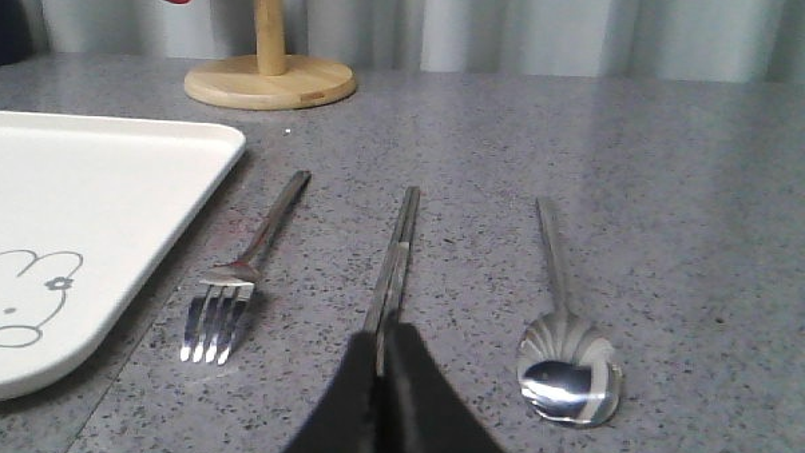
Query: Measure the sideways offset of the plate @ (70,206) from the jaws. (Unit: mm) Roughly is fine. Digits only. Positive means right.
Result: -170
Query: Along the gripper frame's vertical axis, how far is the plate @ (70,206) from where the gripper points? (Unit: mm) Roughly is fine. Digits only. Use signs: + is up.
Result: -61
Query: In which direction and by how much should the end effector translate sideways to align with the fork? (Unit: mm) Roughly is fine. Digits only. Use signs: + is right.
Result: -69
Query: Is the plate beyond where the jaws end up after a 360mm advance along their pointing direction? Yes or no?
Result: no
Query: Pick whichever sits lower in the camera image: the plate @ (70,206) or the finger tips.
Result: the finger tips
